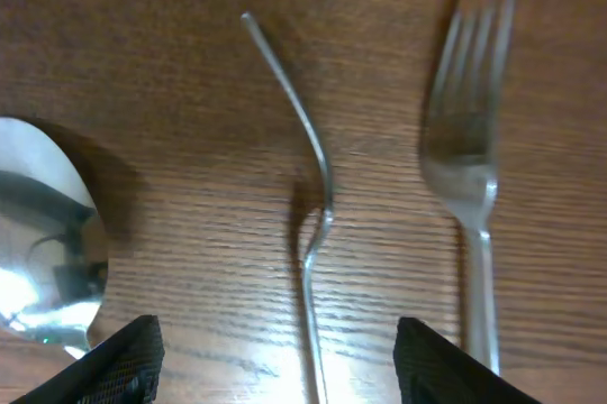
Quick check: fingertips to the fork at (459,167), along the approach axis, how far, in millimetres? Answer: 45mm
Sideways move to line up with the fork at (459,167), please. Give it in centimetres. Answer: Right by 6.2cm
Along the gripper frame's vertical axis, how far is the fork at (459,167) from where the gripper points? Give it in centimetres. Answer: Up by 3.0cm
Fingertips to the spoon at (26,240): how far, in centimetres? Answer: 8.0cm
